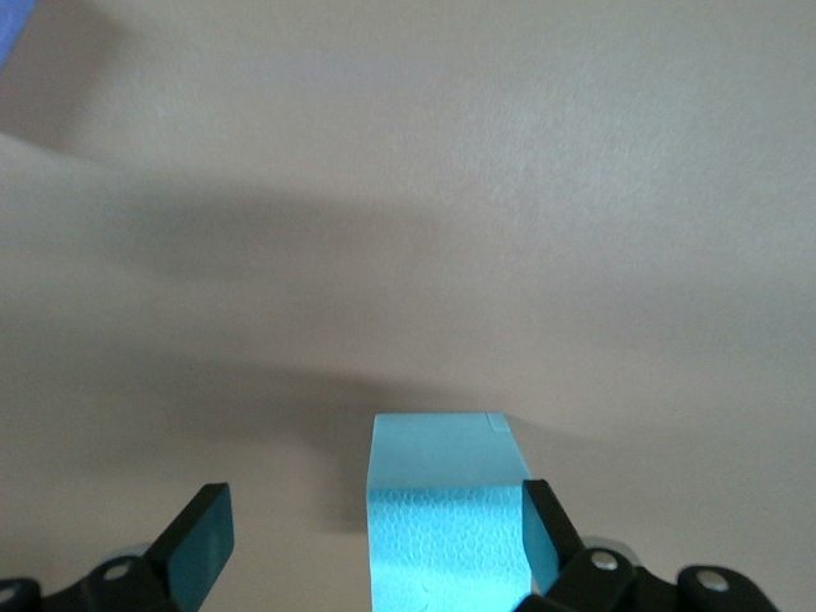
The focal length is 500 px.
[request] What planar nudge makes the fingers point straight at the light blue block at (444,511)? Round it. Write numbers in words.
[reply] Right: two centimetres and down: one centimetre.
